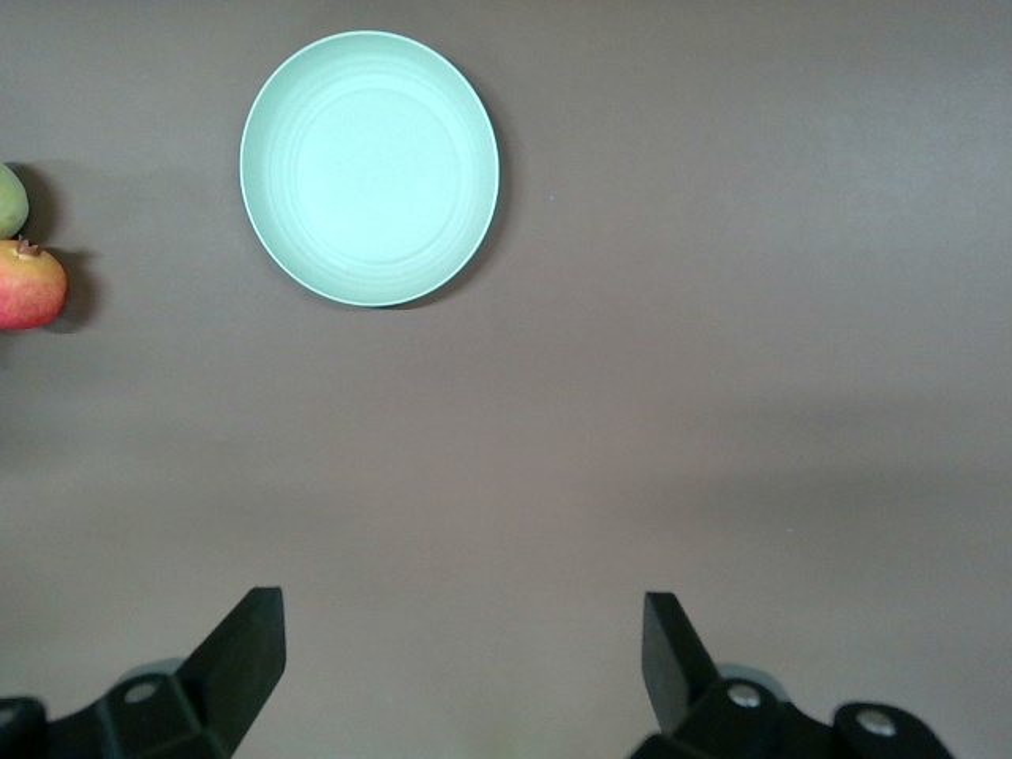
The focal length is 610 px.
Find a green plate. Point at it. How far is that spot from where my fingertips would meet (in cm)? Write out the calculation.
Where the fingertips would meet: at (469, 604), depth ~ 16.4 cm
Green plate: at (370, 157), depth ~ 54.2 cm
Ahead = object depth - fingertip depth = 54.2 - 16.4 = 37.8 cm
Right of the fingertips ~ -11.3 cm
Down from the fingertips ~ -25.9 cm
Total distance = sqrt(ahead**2 + right**2 + down**2) = sqrt(37.8**2 + (-11.3)**2 + (-25.9)**2) = 47.2 cm
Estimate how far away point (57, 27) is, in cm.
54.4
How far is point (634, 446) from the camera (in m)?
0.57
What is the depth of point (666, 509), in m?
0.58
